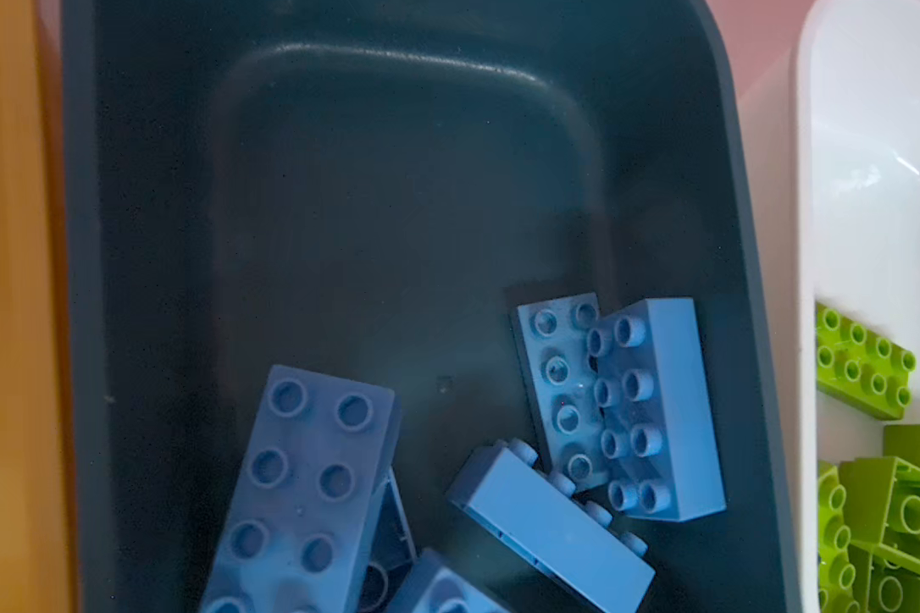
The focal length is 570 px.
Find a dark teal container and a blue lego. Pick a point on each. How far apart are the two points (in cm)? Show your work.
Dark teal container: pixel (398, 97), depth ≈ 19.7 cm
Blue lego: pixel (308, 496), depth ≈ 13.7 cm
Offset across the image ≈ 11.8 cm
Depth offset = 19.7 − 13.7 = 6.0 cm
Straight-line distance = √(offset across the image² + depth offset²) = √(11.8² + 6.0²) = 13.2 cm
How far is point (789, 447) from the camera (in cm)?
17.0
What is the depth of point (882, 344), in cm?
25.7
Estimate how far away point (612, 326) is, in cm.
18.9
